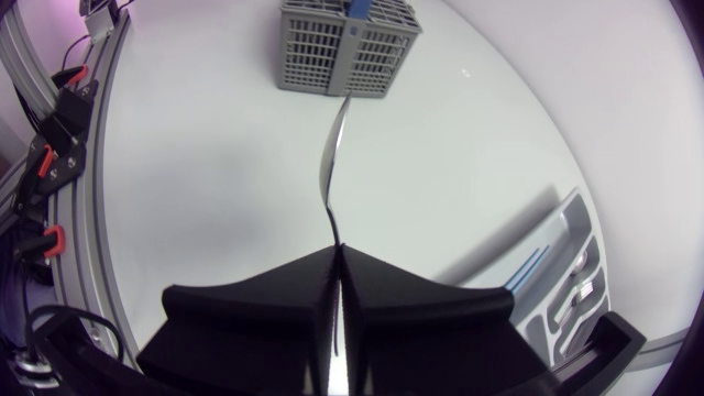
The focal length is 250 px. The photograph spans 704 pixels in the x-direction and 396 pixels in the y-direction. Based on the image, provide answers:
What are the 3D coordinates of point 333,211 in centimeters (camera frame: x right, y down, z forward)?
(-0.8, 2.6, 24.6)

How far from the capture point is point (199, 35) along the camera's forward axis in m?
0.314

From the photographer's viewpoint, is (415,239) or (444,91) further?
(444,91)

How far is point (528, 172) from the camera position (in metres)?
0.346

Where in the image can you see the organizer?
(570, 279)

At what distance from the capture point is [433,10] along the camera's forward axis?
536 mm

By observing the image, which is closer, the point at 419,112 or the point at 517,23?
the point at 419,112

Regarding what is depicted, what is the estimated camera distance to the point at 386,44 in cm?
23.3

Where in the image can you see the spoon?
[330,154]

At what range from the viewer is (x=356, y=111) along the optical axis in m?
0.305

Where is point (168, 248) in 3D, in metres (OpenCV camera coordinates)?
(-0.167, 0.060, 0.194)

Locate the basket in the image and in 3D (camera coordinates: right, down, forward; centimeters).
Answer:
(347, 44), at (0.5, -14.4, 22.7)

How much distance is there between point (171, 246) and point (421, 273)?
0.829 ft

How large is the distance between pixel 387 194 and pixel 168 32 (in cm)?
46.5

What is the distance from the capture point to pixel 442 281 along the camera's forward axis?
0.240 m

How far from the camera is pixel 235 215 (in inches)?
8.79

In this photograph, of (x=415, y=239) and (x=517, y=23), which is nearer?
(x=415, y=239)

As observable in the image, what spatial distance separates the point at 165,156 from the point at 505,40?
2.641ft

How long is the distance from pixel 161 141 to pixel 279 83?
0.161 meters

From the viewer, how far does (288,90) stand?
0.296 meters
